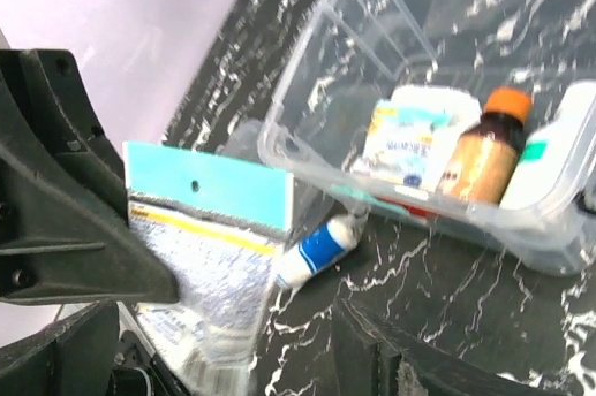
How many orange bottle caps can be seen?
Just one.

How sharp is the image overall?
The image is rather soft and blurry, with the packet near the gripper looking smeared.

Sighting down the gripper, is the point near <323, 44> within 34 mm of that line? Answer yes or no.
no

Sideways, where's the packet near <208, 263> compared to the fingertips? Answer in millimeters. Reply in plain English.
In the left-right direction, the packet near <208, 263> is displaced from the claw by 6 mm to the left.

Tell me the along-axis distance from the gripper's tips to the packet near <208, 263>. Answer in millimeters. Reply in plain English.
The forward distance from the fingertips along the gripper's axis to the packet near <208, 263> is 21 mm.

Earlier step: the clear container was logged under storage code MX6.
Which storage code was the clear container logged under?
The clear container was logged under storage code MX6.

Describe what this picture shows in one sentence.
A black gripper is beside a teal-topped packet over a dark marble-patterned surface, with a clear plastic container holding bottles and another packet nearby.

